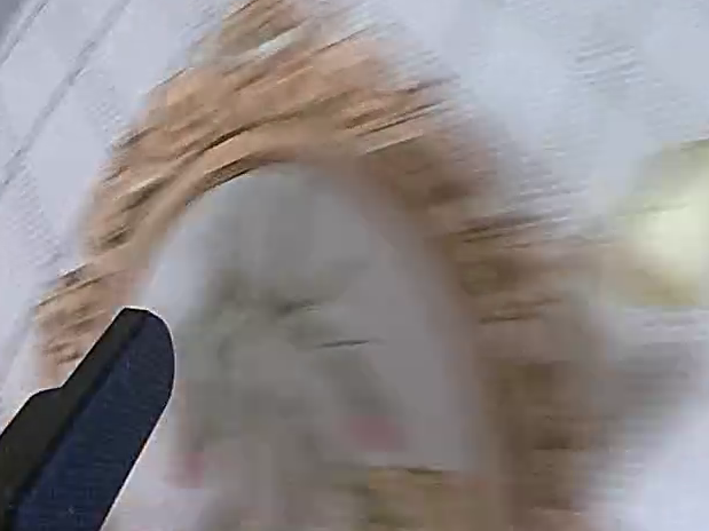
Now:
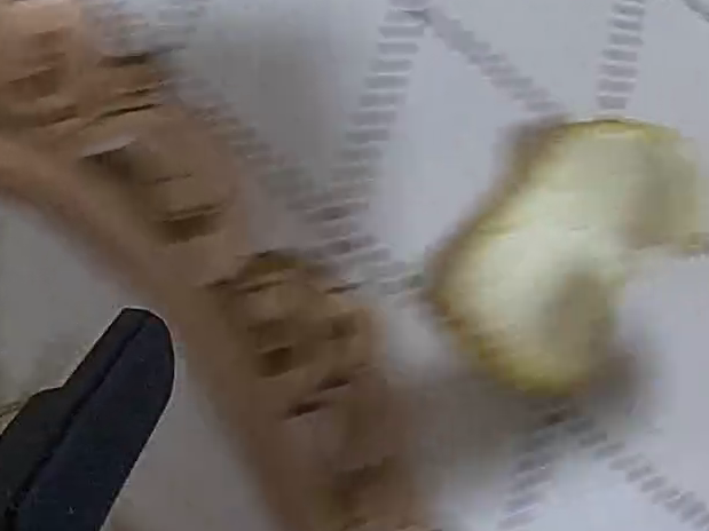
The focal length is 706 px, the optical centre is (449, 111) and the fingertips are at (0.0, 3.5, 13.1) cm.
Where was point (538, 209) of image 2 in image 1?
[698, 200]
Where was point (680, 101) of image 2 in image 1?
out of view
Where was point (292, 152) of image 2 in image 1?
[525, 153]
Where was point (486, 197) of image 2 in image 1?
[661, 189]
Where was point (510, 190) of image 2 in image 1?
[679, 186]
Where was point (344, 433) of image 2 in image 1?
[531, 338]
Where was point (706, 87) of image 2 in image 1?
out of view
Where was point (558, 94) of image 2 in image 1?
out of view
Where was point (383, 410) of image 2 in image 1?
[562, 325]
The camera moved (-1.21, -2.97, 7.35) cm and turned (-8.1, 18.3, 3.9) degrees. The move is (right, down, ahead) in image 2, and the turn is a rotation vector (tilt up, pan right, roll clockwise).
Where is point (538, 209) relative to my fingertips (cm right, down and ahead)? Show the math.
Match in image 1: (698, 200)
Lens distortion: small
Corrected for the turn = (698, 200) rotated by (8.1, -18.3, -3.9) degrees = (464, 88)
Shift in y = 88 - 209 = -121 px
Pixels from centre = 88 - 111 = -23 px
Depth = (focal length * move down - pixels from centre * move ahead) / shift = (706 * (-2.97) - (-23) * 7.35) / (-121) = (-2096.82 - (-169.05)) / (-121) = -1927.77 / (-121) = 15.9 cm
Right of the camera = (x - centre x) * depth / focal length = (538 - 449) * 15.9 / 706 = 2.0 cm
Down from the camera = (y - centre y) * depth / focal length = (209 - 111) * 15.9 / 706 = 2.2 cm
From the fingertips = (right, down, depth) - fingertips = (2.0, 2.2, 15.9) - (0.0, 3.5, 13.1) = (2.0, -1.3, 2.8) cm
Would closing now pinch that exact spot? no
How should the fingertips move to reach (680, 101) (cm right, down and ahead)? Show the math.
Match in image 1: out of view, so can't triangulate
Estimated depth ≈ 17.8 cm
Right of the camera ≈ 6.1 cm
Down from the camera ≈ -0.3 cm
From the fingertips = (right, down, depth) - fingertips = (6.1, -0.3, 17.8) - (0.0, 3.5, 13.1) = (6.1, -3.8, 4.7) cm
Would closing now pinch that exact spot? no
